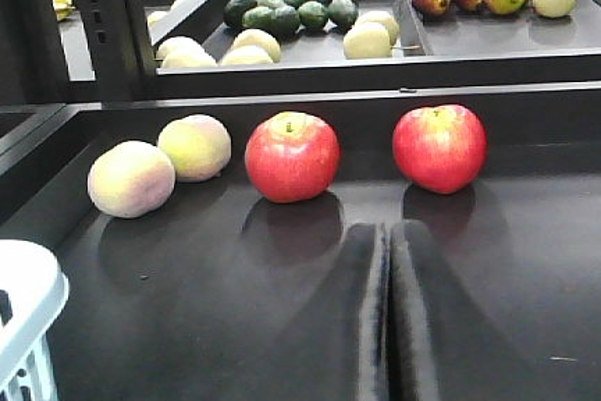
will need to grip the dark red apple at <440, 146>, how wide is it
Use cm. 9.7 centimetres.
